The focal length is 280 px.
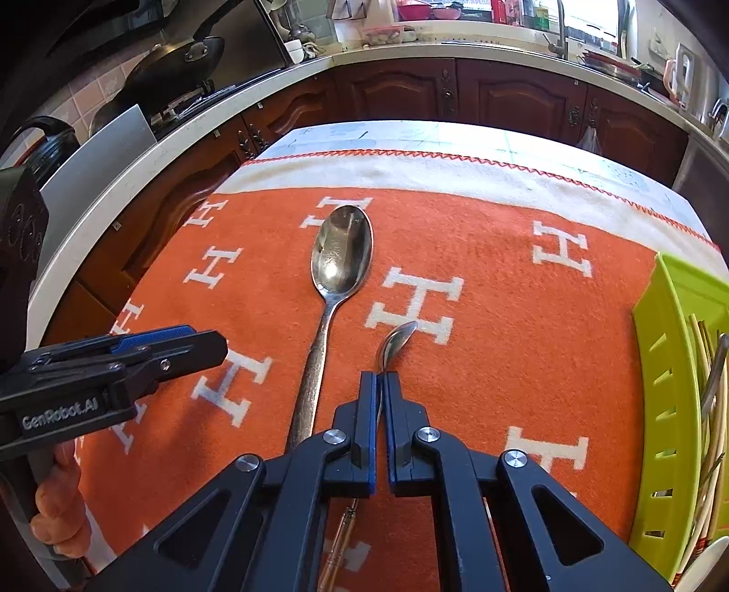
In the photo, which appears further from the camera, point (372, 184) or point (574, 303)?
point (372, 184)

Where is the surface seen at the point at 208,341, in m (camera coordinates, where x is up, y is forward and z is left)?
(-0.014, 0.121, 0.083)

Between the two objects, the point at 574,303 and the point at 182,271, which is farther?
the point at 182,271

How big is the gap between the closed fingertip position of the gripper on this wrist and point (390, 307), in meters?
0.049

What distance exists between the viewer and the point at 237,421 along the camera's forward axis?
0.133 metres

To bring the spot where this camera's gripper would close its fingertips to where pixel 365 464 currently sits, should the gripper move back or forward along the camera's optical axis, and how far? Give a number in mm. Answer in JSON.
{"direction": "back", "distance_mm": 57}

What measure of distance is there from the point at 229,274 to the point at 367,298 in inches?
4.61

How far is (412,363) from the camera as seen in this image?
137 millimetres

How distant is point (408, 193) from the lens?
0.215 m

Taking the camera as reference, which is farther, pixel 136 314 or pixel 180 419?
pixel 136 314

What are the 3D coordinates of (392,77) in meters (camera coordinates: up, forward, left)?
(0.661, 0.579, -0.045)

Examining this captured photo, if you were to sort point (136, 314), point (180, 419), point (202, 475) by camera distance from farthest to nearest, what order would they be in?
point (136, 314) > point (180, 419) > point (202, 475)

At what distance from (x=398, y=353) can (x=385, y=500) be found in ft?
0.239

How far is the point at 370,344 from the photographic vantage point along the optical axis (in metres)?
0.146

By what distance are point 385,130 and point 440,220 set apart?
0.215 meters

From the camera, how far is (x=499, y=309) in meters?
0.145

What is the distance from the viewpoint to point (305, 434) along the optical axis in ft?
0.399

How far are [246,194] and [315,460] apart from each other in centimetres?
29.3

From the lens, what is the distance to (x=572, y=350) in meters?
0.124

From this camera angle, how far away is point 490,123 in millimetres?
612

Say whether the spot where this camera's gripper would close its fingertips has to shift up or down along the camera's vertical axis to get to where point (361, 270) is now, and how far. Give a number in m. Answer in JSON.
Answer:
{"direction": "up", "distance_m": 0.061}

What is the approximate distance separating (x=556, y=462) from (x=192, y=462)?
19.4 centimetres

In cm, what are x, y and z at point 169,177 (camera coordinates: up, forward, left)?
(20.9, 30.6, 31.9)

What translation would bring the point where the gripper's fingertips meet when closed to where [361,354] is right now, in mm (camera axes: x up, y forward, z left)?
(15, 15, 9)

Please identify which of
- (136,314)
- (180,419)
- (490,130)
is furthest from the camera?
(490,130)

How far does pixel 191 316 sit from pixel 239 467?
6.44 inches

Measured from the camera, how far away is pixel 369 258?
0.549 feet
